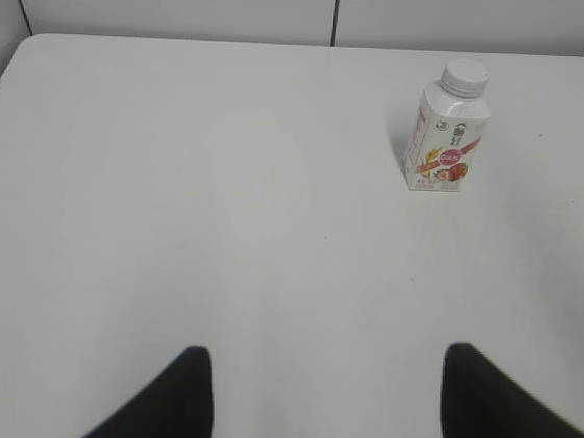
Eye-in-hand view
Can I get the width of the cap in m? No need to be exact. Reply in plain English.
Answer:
To grasp the cap, the gripper must open about 0.03 meters.
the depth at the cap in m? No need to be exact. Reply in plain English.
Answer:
Looking through the camera, the cap is about 0.40 meters away.
